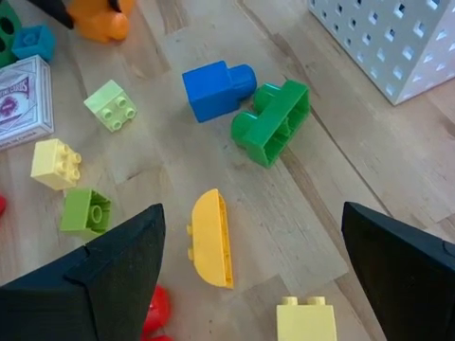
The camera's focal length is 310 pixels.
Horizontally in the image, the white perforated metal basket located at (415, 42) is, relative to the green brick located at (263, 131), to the right.
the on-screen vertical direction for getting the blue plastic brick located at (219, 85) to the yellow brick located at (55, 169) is down
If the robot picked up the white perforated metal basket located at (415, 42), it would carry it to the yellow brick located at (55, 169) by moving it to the left in the frame.
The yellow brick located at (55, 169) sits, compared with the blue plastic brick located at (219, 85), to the left in the photo.
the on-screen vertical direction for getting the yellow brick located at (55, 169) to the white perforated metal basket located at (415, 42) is up
